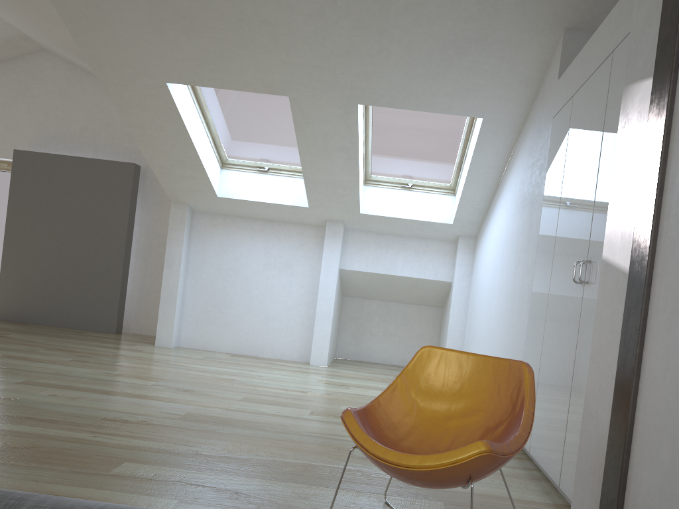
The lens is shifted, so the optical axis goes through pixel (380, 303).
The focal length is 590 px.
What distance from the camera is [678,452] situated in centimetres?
153

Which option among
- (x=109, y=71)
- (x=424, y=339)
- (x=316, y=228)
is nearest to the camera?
(x=109, y=71)

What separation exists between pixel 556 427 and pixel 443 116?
3.46 m

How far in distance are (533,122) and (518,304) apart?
1446 millimetres

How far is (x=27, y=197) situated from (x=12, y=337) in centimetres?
235

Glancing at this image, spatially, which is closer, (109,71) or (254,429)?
(254,429)

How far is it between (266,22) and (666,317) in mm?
3664

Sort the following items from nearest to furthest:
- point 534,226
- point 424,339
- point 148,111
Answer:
point 534,226
point 148,111
point 424,339

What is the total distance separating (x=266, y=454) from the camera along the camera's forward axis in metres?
3.13

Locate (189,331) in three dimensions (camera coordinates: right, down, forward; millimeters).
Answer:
(-2312, 344, 7126)

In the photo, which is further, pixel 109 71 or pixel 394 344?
pixel 394 344

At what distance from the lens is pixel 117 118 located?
797 centimetres

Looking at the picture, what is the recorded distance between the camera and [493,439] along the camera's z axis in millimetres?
2288

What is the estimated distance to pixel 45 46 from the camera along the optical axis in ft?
24.9

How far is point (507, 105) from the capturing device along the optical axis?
474 cm

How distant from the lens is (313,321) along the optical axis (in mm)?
7092

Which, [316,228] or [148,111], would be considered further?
[316,228]

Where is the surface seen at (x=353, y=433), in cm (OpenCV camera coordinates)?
(-10, 47, 212)

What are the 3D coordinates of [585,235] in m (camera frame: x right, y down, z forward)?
(1.04, -0.34, 2.98)

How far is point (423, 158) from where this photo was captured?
6.19 meters

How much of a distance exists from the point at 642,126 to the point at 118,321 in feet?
23.7

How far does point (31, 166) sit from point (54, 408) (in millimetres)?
5436

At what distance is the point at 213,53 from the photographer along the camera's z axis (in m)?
4.58
